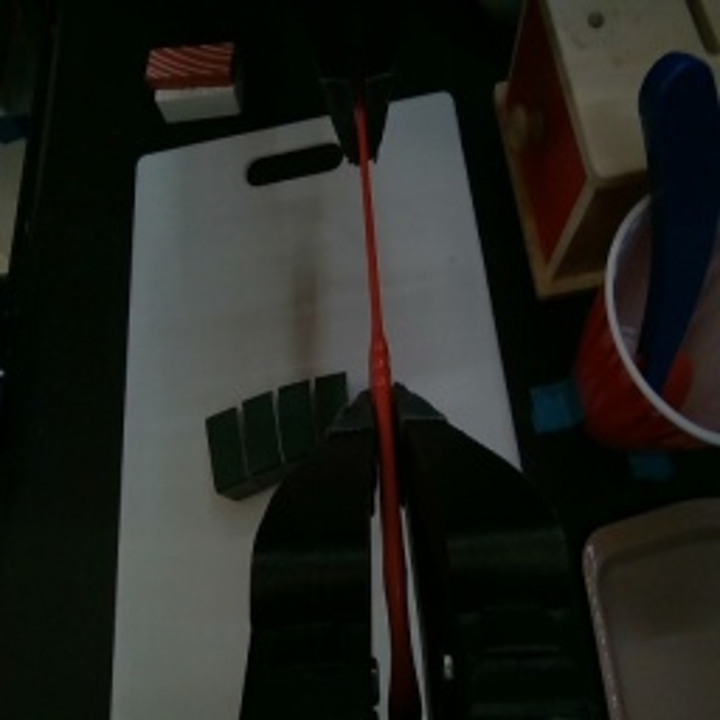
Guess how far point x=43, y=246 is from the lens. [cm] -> Around 36.9 centimetres.
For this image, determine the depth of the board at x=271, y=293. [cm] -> Around 33.4 centimetres.
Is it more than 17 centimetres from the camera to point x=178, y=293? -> yes
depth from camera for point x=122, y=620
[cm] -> Depth: 27.8 centimetres.
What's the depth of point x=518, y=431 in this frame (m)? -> The depth is 0.287 metres.
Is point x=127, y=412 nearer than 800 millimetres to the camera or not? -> yes
